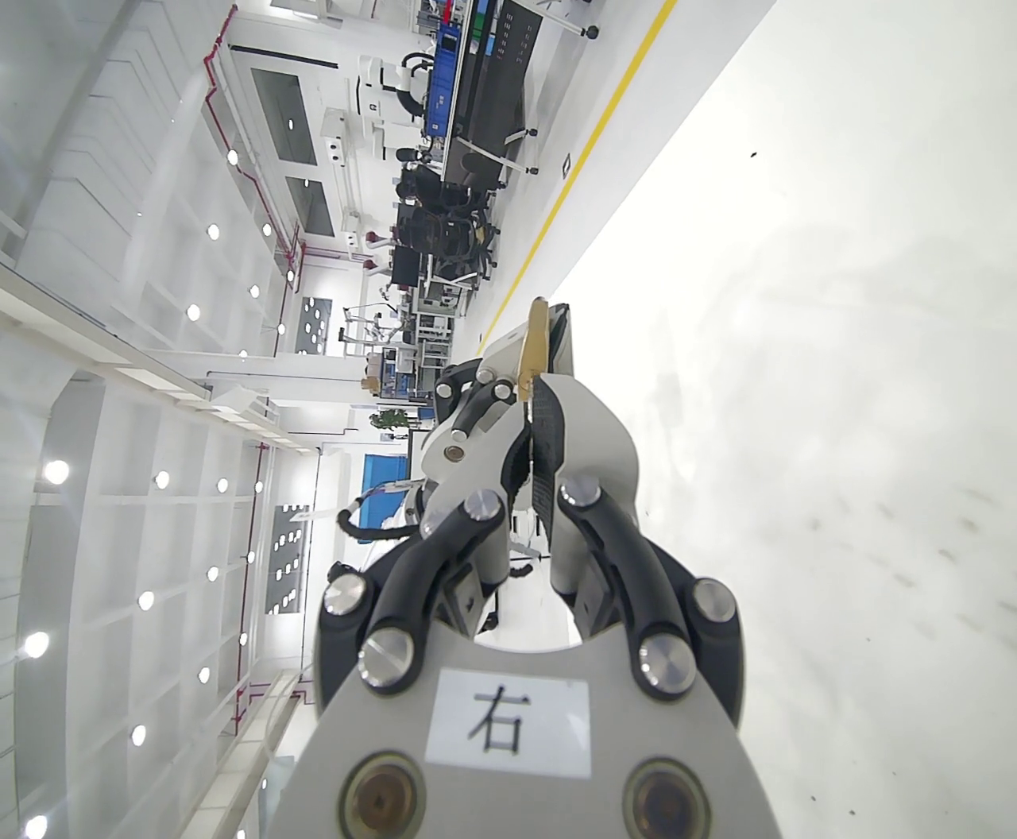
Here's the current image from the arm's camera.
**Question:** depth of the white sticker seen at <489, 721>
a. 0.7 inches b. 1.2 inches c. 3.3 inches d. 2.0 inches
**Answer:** d. 2.0 inches

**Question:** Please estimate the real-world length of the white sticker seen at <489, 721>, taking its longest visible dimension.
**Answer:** 0.9 inches

